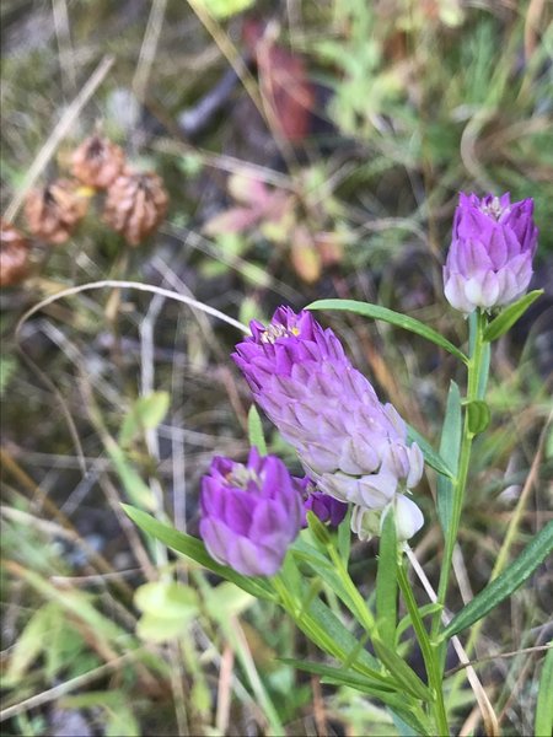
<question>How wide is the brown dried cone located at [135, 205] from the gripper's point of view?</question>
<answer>The brown dried cone located at [135, 205]: about 1.0 centimetres.</answer>
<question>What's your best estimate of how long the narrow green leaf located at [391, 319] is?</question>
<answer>1.9 centimetres, roughly.</answer>
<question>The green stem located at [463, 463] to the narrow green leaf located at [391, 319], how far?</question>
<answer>About 1.9 centimetres, straight-line.</answer>
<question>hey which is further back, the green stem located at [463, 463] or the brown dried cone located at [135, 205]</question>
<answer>The brown dried cone is farther.</answer>
